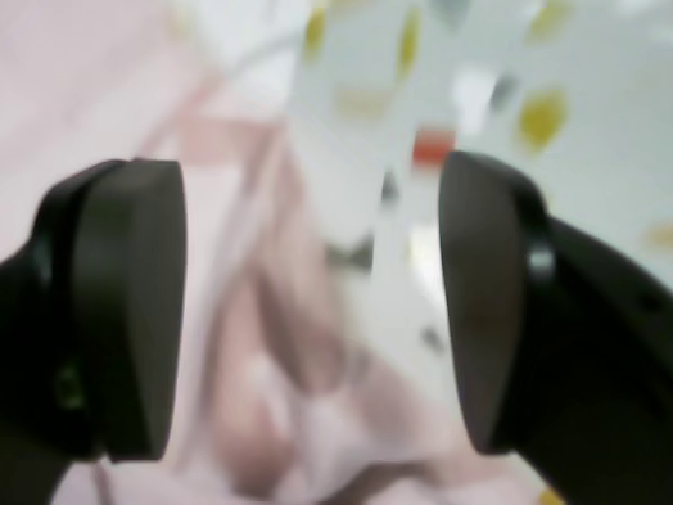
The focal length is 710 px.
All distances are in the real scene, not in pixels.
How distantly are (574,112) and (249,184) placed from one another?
7.0cm

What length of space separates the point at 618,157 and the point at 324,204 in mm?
60

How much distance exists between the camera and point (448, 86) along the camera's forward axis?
0.144m

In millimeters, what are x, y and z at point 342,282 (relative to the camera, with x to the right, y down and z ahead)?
(1, 6, 156)

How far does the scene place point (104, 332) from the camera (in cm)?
8.2

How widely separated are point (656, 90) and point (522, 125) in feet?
0.082

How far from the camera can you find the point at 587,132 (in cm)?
13.9

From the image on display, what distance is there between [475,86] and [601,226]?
3.7 centimetres

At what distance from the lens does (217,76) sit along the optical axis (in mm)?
158

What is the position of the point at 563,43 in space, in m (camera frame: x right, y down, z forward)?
(0.044, -0.041, 0.137)

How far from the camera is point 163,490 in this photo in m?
0.177

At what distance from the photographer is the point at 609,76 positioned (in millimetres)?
136

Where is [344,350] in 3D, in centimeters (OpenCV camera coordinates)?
(0.2, 2.1, 15.7)

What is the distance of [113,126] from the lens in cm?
16.7

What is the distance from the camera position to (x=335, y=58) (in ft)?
0.488

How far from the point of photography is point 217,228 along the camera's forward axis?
0.535 feet
